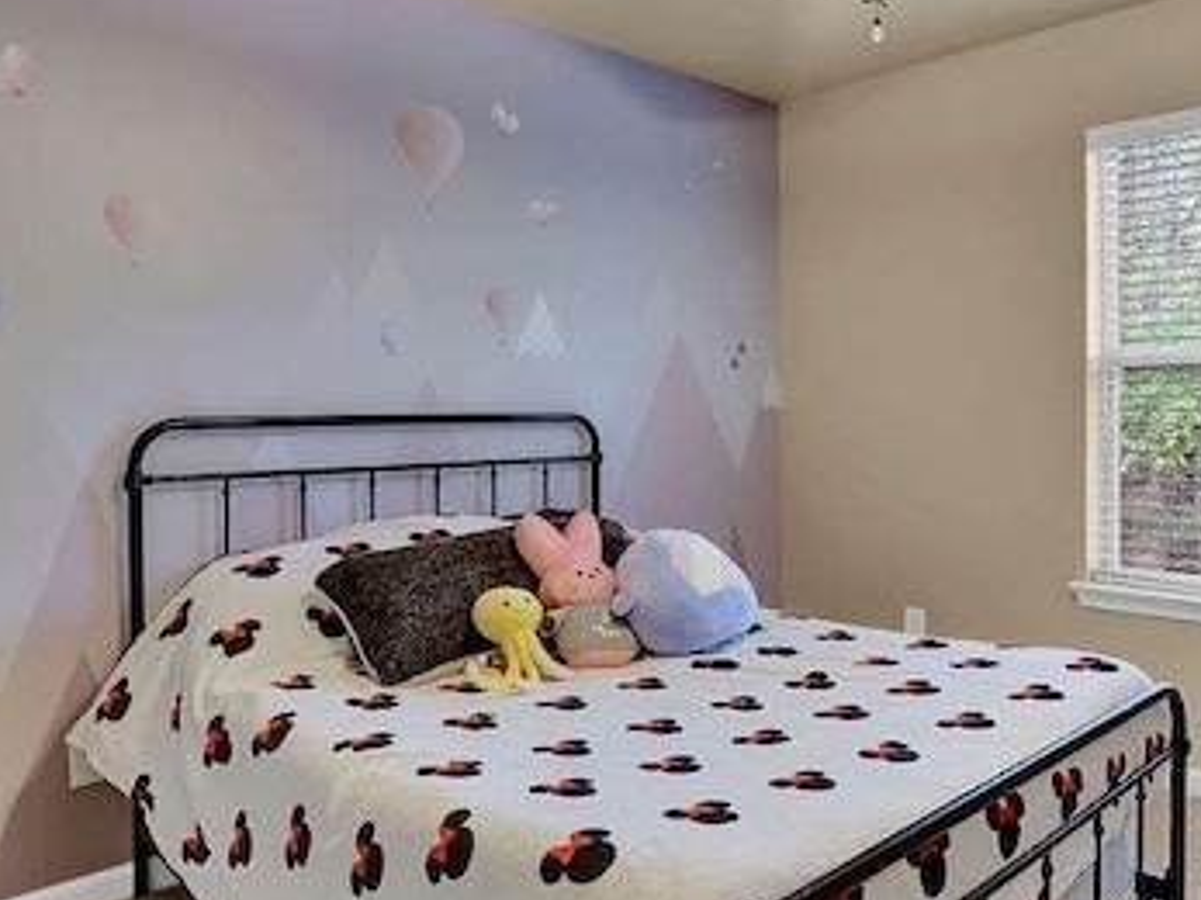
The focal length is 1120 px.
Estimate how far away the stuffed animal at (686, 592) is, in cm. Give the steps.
Edge pixels: (612, 603), (759, 603)
Actual span ~ 33.4 cm
Span in the image = 759 - 612 = 147 px
Depth = focal length * actual span / span in the image = 1120 * 33.4 / 147 = 254.5 cm
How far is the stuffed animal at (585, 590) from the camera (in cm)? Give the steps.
Edge pixels: (546, 515), (592, 669)
Actual span ~ 36.8 cm
Span in the image = sqrt((592 - 546)**2 + (669 - 515)**2) = 161 px
Depth = focal length * actual span / span in the image = 1120 * 36.8 / 161 = 256.0 cm
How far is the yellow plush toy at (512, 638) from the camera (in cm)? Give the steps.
Edge pixels: (465, 671), (571, 672)
Actual span ~ 22.4 cm
Span in the image = sqrt((571 - 465)**2 + (672 - 671)**2) = 106 px
Depth = focal length * actual span / span in the image = 1120 * 22.4 / 106 = 236.7 cm
